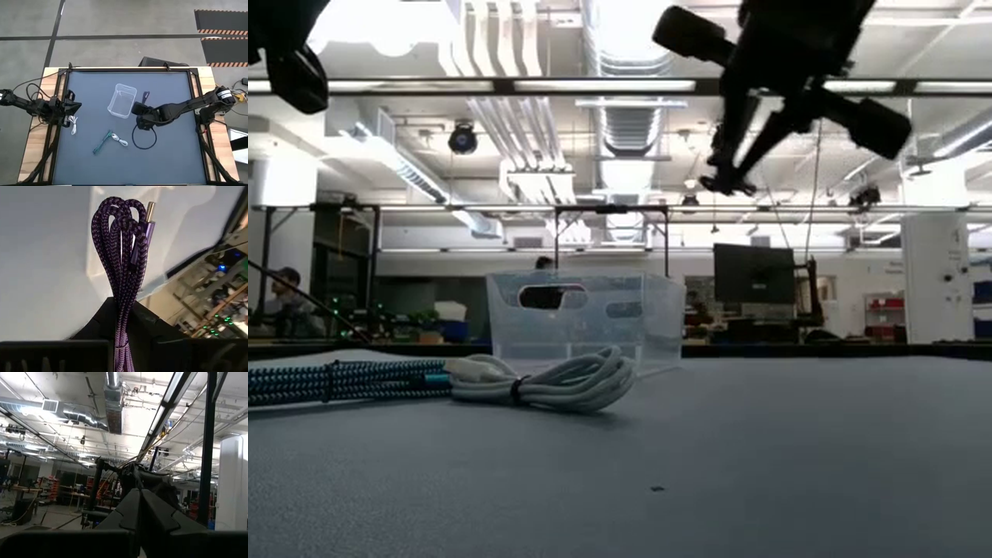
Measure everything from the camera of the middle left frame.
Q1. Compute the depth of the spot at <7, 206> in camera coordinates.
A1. 15.8 centimeters

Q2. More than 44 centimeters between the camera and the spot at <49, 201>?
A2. no

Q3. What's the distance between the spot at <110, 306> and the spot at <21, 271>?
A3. 18.3 centimeters

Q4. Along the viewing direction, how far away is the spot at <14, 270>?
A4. 20.6 centimeters

